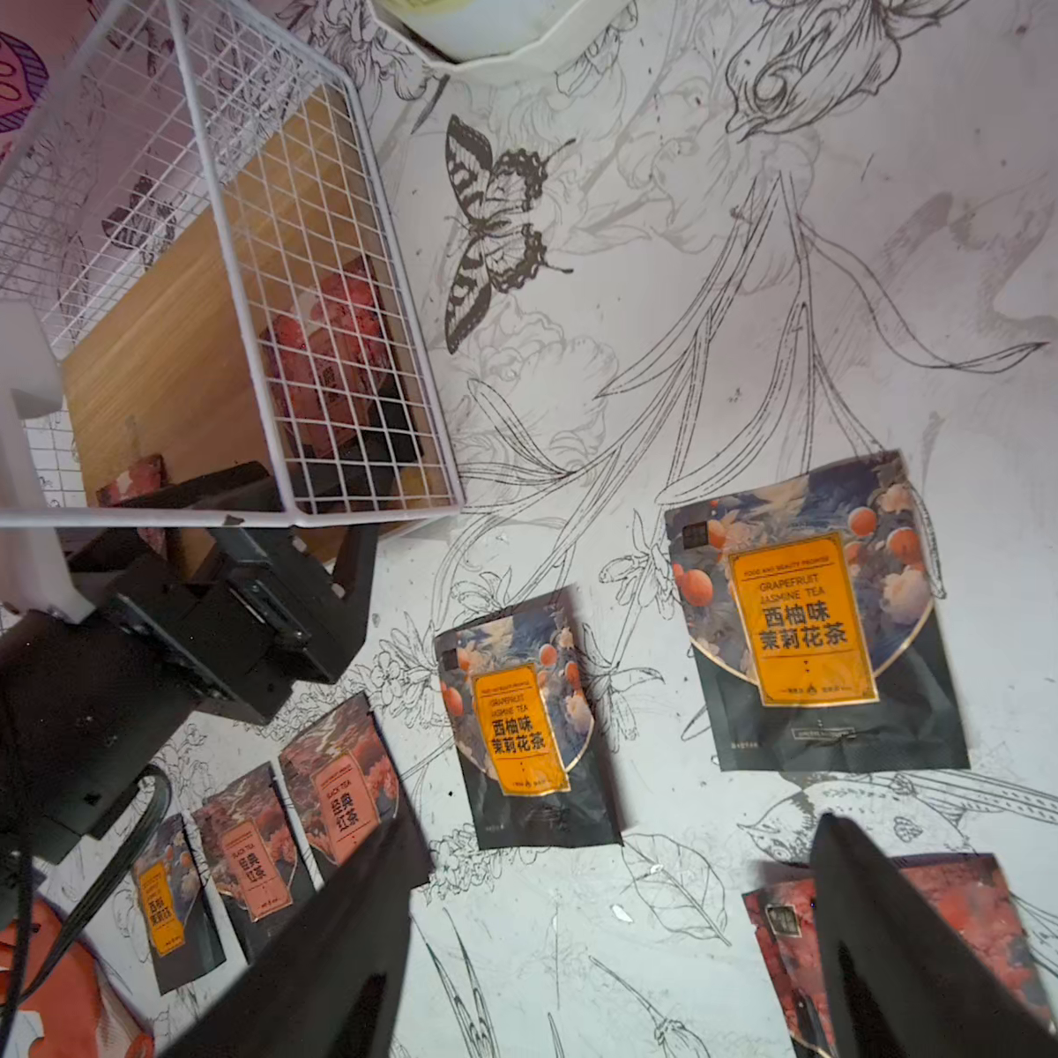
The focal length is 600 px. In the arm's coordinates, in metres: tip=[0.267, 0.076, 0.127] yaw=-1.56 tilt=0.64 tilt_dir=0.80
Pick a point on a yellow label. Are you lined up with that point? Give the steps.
Yellow label: at (793, 589)
Where the gripper would land if it went straight down: (779, 673)
Offset right in the image ≈ 0.004 m
Offset up in the image ≈ 0.027 m
Image right, in the arm's axes = (cos(yaw), sin(yaw)) = (cos(-1.56), sin(-1.56)) = (0.011, -1.000)
Image up, in the arm's axes = (-sin(yaw), cos(yaw)) = (1.000, 0.011)
Move = offset right × image right + offset up × image up = 0.004 × (0.011, -1.000) + 0.027 × (1.000, 0.011) = (0.027, -0.004) m
Target = tip + move = (0.267, 0.076) + (0.027, -0.004) = (0.294, 0.072) m
Distance to move = √(0.027² + (-0.004)²) = 0.027 m
Lined up (within 0.02 m)? 0.027 ≥ 0.02, so no
